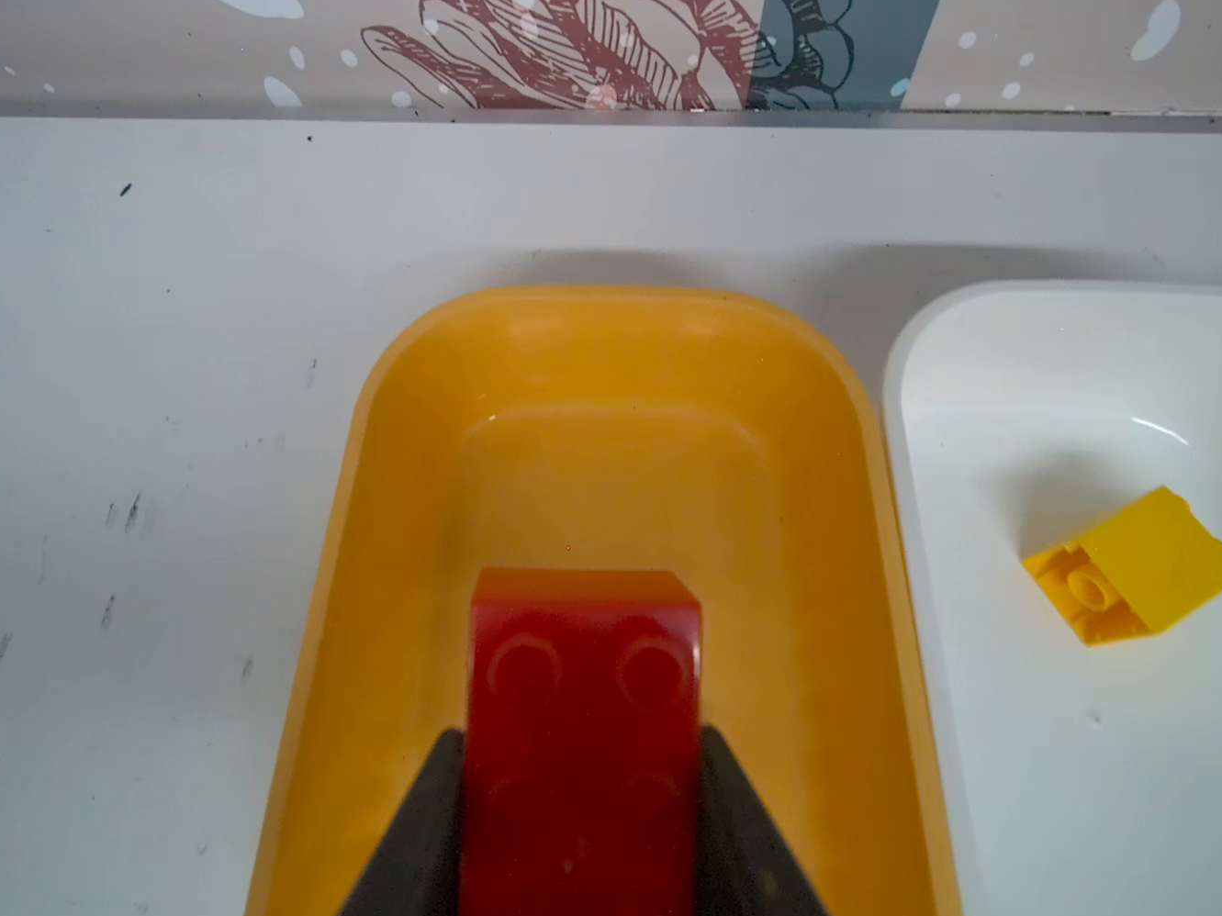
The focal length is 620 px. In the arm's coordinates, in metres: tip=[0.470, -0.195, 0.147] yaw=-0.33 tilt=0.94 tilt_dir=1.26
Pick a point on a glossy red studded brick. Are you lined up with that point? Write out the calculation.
Glossy red studded brick: pixel (583, 724)
Going straight down, the gripper lands at: (576, 753)
Error right in the image ~ 0.002 m
Error up in the image ~ 0.004 m
Image right, in the arm's axes = (cos(yaw), sin(yaw)) = (cos(-0.33), sin(-0.33)) = (0.946, -0.324)
Image up, in the arm's axes = (-sin(yaw), cos(yaw)) = (0.324, 0.946)
Move = error right * image right + error up * image up = 0.002 * (0.946, -0.324) + 0.004 * (0.324, 0.946) = (0.003, 0.003) m
Goal = tip + move = (0.470, -0.195) + (0.003, 0.003) = (0.473, -0.192) m
Length of the move = sqrt(0.003**2 + 0.003**2) = 0.004 m
Lined up (within 0.02 m)? 0.004 < 0.02, so yes
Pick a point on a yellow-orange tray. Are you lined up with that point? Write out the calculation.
Yellow-orange tray: pixel (365, 454)
Going straight down, the gripper lands at: (576, 753)
Error right in the image ~ -0.066 m
Error up in the image ~ 0.077 m
Image right, in the arm's axes = (cos(yaw), sin(yaw)) = (cos(-0.33), sin(-0.33)) = (0.946, -0.324)
Image up, in the arm's axes = (-sin(yaw), cos(yaw)) = (0.324, 0.946)
Move = error right * image right + error up * image up = -0.066 * (0.946, -0.324) + 0.077 * (0.324, 0.946) = (-0.037, 0.094) m
Goal = tip + move = (0.470, -0.195) + (-0.037, 0.094) = (0.433, -0.101) m
Length of the move = sqrt((-0.037)**2 + 0.094**2) = 0.101 m
Lined up (within 0.02 m)? 0.101 >= 0.02, so no
